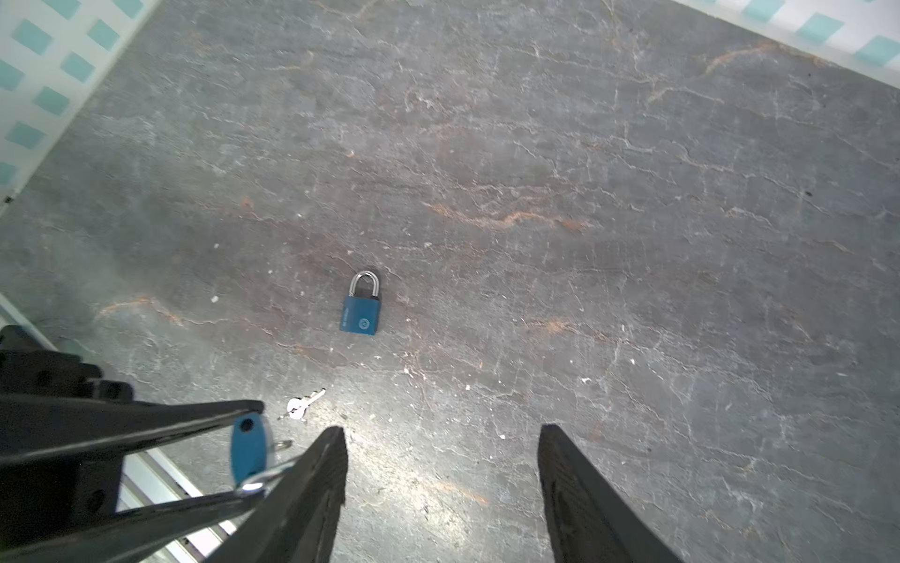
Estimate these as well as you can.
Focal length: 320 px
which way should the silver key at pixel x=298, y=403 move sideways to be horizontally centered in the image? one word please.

Right.

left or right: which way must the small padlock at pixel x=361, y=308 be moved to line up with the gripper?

Right.

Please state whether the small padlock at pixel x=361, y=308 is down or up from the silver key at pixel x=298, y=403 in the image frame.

Up.

